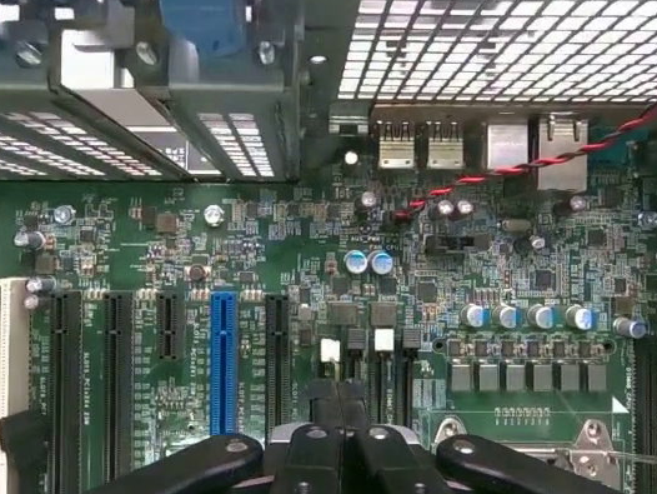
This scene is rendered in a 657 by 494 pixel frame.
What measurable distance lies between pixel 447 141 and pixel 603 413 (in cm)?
12.3

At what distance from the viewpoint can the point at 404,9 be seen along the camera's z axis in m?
0.098

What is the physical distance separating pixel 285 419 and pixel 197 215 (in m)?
0.086

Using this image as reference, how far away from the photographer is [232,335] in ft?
0.605

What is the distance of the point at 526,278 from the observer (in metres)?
0.197

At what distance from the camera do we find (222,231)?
19.1 cm

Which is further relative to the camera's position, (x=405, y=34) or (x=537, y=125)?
(x=537, y=125)

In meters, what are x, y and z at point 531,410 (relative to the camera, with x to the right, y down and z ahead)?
(0.079, 0.064, 0.196)

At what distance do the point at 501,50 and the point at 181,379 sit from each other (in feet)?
0.514

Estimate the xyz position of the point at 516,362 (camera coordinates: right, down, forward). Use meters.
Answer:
(0.073, 0.045, 0.195)

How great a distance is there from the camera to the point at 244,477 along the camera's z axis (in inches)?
3.67

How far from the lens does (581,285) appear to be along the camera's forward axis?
0.650 feet

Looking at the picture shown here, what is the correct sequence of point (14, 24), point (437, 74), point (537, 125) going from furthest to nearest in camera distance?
point (537, 125) → point (437, 74) → point (14, 24)

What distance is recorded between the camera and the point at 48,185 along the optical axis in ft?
0.614

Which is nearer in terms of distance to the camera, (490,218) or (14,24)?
(14,24)

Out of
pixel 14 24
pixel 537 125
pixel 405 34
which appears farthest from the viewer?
pixel 537 125

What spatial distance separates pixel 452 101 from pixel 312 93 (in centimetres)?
4.5

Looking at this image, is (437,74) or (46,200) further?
(46,200)

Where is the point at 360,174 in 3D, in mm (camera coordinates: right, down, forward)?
(12, -28, 193)

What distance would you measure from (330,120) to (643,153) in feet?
0.414

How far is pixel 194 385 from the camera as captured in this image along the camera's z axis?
0.623 feet

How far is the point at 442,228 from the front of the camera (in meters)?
0.189

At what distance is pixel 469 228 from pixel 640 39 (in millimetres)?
91
